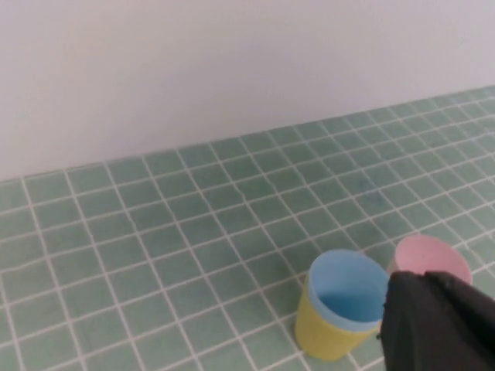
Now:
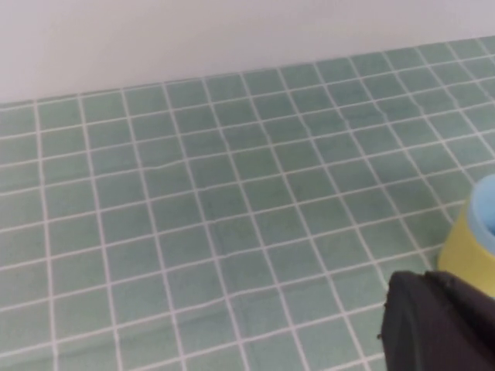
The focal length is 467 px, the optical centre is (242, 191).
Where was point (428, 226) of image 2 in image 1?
[284, 295]
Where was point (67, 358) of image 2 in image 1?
out of view
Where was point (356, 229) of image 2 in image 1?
[222, 308]
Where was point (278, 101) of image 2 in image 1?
[144, 185]
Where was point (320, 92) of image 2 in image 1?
[184, 173]
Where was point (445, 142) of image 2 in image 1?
[295, 213]
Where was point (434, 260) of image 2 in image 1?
[292, 327]
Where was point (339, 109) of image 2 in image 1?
[201, 189]
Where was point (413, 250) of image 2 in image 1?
[273, 321]
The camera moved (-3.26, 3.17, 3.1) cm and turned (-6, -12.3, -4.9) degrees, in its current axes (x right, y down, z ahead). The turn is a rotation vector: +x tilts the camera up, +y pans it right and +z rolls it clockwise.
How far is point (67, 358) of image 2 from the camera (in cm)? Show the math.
In image 1: out of view, so can't triangulate
Depth by eye ≈ 34.4 cm
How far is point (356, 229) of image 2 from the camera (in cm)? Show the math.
In image 1: (222, 308)
Lens distortion: small
Corrected for the turn = (222, 308) rotated by (6, 12.3, 4.9) degrees = (315, 260)
Shift in x = 315 - 356 = -41 px
Pixels from centre = 315 - 242 = 73 px
Depth = (focal length * move right - pixels from centre * move ahead) / shift = (467 * (-3.26) - 73 * 3.1) / (-41) = (-1522.42 - 226.3) / (-41) = -1748.72 / (-41) = 42.7 cm
